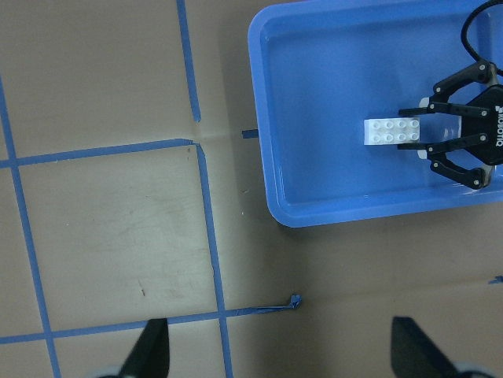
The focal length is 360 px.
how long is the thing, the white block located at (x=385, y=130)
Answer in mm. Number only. 67
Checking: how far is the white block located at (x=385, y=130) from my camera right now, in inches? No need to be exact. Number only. 18
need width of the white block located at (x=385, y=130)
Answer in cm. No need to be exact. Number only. 3
